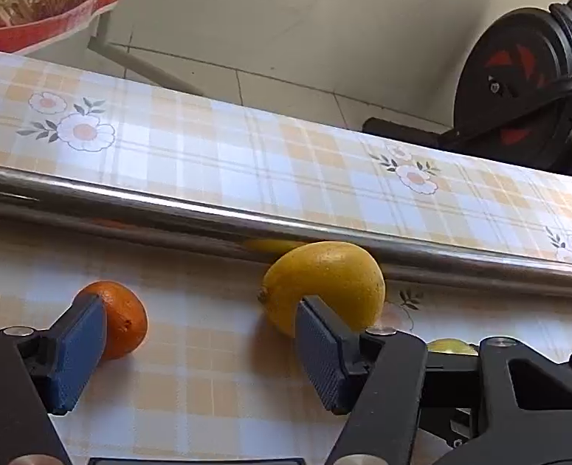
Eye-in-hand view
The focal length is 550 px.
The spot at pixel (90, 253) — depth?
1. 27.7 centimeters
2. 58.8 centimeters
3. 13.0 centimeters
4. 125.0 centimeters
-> 1
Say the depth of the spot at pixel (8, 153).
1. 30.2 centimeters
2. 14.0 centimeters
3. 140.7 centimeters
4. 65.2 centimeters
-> 1
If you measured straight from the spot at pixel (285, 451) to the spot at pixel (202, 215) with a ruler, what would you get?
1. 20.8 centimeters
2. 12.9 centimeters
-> 2
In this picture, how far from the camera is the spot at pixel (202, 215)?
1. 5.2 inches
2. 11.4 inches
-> 2
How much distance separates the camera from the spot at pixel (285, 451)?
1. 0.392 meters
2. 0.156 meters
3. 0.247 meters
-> 3
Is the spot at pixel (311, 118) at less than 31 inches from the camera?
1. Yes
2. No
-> 2
